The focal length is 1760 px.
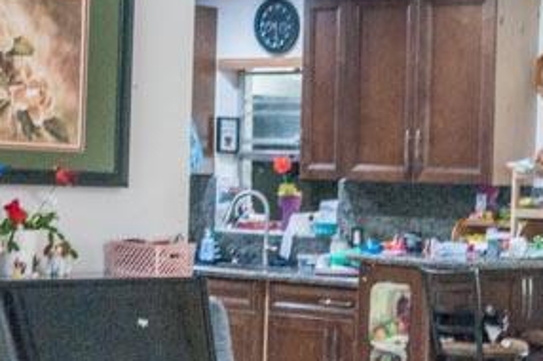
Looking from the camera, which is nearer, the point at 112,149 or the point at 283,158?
the point at 112,149

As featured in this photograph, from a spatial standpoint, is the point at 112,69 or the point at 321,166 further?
the point at 321,166

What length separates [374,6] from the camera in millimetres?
8494

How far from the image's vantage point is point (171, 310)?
5579mm

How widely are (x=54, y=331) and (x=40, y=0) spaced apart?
1.12 metres

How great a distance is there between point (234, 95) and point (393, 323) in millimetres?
2258

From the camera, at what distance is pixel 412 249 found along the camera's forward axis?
8.60 metres

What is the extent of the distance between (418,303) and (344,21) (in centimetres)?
169

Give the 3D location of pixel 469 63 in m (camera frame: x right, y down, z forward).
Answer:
(0.92, -0.54, 8.16)

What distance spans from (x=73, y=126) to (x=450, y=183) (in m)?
2.90

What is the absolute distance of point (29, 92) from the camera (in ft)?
18.6

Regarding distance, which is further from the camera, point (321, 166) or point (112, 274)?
point (321, 166)

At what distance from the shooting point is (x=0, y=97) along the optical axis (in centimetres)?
558

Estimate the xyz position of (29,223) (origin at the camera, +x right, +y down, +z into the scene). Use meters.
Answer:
(-0.75, 0.13, 5.50)

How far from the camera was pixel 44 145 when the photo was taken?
570 centimetres

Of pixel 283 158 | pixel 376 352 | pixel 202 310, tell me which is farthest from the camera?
pixel 283 158

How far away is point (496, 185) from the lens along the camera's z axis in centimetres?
817

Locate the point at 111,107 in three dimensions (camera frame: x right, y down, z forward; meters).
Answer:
(-0.53, -0.24, 5.89)

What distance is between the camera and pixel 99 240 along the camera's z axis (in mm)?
5883

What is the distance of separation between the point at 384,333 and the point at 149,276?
2239 millimetres

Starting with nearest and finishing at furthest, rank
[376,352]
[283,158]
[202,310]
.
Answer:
[202,310]
[376,352]
[283,158]

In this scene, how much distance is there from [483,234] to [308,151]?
1.04 metres

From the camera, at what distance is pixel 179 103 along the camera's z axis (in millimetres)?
6149
